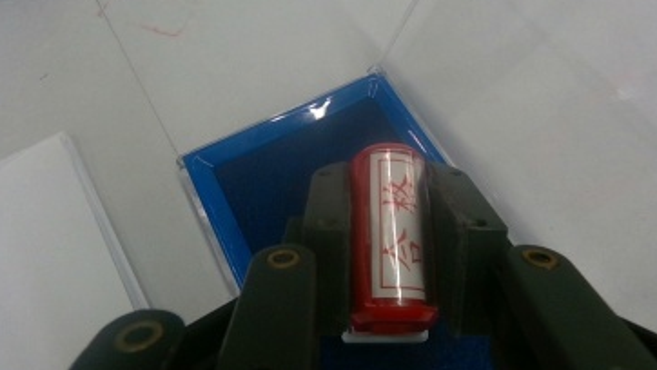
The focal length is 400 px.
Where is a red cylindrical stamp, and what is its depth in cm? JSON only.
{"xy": [392, 311], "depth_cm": 7.7}
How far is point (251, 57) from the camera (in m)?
0.181
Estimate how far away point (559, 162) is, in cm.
16.5
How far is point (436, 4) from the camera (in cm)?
20.1
